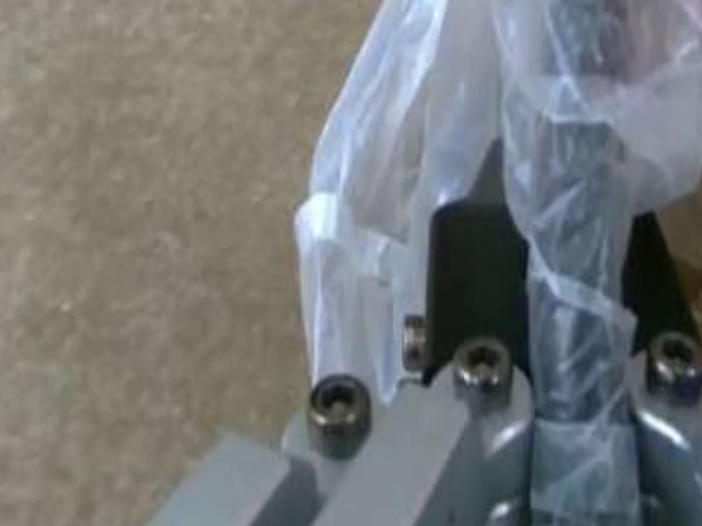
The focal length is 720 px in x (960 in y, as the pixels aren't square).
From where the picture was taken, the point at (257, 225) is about 15.3 inches away.
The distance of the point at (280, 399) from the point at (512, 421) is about 10.9 inches.
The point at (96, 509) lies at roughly 13.7 inches from the camera.
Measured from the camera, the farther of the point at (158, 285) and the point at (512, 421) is the point at (158, 285).
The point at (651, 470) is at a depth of 3.8 inches.
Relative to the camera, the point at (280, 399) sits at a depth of 14.4 inches.
